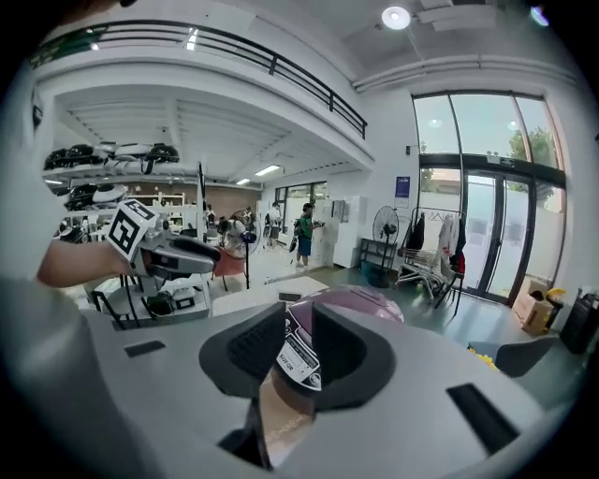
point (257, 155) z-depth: 334cm.
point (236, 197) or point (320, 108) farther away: Point (236, 197).
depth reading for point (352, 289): 40cm.
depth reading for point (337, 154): 253cm.
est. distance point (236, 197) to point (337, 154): 484cm.
